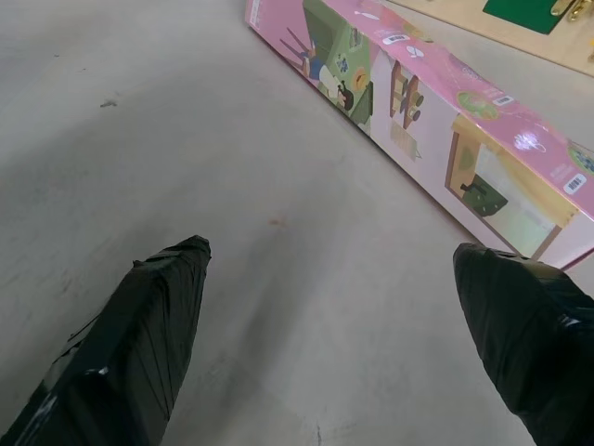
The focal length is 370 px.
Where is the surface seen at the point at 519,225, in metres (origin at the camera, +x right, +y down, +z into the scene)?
(0.105, 0.000, 0.170)

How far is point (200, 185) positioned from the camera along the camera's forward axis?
0.564 feet

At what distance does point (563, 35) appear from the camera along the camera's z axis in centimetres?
34.6

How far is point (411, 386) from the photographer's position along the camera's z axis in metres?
0.13

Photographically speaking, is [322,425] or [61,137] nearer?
[322,425]

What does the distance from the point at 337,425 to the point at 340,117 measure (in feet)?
0.58

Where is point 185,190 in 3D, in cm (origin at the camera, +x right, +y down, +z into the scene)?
(-5.0, -1.6, 16.8)

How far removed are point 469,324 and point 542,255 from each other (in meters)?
0.10

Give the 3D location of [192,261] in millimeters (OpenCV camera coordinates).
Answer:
(-25, 9, 89)

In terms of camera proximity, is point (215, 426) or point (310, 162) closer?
point (215, 426)

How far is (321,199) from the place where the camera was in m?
0.19

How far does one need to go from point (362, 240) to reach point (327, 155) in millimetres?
60

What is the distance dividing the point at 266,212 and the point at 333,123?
0.09m

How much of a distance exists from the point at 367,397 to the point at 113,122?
0.561ft

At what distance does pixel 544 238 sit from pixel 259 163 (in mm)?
139

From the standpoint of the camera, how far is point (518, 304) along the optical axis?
0.237 ft

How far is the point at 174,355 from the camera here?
76 mm

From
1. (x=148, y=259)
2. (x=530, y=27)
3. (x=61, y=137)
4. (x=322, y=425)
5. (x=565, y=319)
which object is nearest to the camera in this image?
(x=565, y=319)

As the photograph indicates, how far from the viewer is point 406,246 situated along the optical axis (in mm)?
182

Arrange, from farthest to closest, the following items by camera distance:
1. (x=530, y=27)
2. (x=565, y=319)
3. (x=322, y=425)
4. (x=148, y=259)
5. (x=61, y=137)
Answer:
(x=530, y=27)
(x=61, y=137)
(x=322, y=425)
(x=148, y=259)
(x=565, y=319)

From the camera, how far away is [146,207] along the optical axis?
15.7 cm

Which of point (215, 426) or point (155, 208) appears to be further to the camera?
point (155, 208)

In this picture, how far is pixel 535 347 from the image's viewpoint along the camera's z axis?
6.6 centimetres
